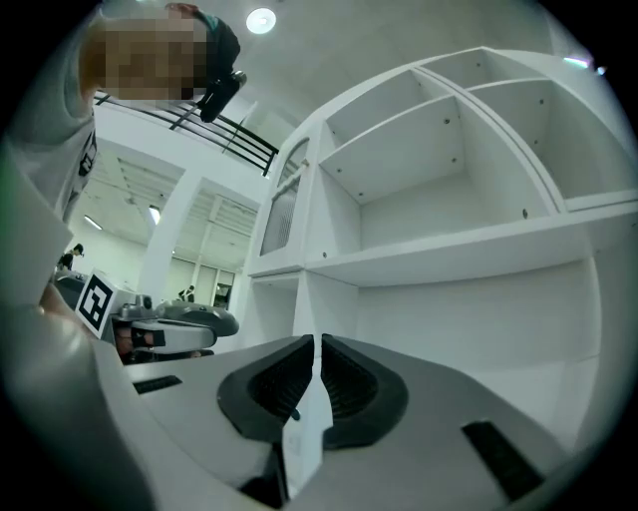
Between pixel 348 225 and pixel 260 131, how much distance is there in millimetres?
4053

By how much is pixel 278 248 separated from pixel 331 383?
0.348 metres

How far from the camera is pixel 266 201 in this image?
0.586 meters

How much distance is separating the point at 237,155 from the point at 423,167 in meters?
2.492

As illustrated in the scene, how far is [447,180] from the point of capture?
13.43 inches

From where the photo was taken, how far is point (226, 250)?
3805 millimetres

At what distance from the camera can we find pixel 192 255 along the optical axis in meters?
4.252

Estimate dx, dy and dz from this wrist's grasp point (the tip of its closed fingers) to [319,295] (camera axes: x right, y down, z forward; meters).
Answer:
(0.008, 0.027, 0.218)

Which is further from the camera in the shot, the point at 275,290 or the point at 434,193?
the point at 275,290

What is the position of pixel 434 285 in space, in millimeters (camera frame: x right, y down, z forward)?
(295, 67, 328)

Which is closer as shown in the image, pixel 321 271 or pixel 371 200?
pixel 321 271

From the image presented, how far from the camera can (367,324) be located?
42.5 centimetres

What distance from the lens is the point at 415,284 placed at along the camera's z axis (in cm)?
36.3

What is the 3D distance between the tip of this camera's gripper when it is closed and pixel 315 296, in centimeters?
21.2

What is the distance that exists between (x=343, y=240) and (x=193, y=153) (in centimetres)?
205.9

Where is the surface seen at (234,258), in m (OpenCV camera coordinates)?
(-2.695, -0.022, 4.451)

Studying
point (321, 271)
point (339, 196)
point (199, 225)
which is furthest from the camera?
point (199, 225)

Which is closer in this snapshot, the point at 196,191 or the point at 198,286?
the point at 196,191

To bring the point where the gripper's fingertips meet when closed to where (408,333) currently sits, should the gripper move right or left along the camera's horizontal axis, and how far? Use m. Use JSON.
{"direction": "right", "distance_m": 0.242}

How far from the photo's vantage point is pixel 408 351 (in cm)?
32.5

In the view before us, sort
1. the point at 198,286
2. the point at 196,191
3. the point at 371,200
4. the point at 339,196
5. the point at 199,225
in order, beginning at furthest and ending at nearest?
the point at 198,286
the point at 199,225
the point at 196,191
the point at 371,200
the point at 339,196

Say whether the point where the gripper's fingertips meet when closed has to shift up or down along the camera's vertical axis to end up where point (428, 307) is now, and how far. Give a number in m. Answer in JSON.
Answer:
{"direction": "down", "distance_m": 0.070}

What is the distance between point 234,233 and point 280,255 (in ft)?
10.001

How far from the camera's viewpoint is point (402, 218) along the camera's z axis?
1.404ft

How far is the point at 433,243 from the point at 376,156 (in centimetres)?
32.7

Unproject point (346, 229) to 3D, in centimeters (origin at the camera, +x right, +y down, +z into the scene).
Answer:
(8.3, -9.3, 44.8)

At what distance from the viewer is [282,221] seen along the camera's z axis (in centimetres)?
42.9
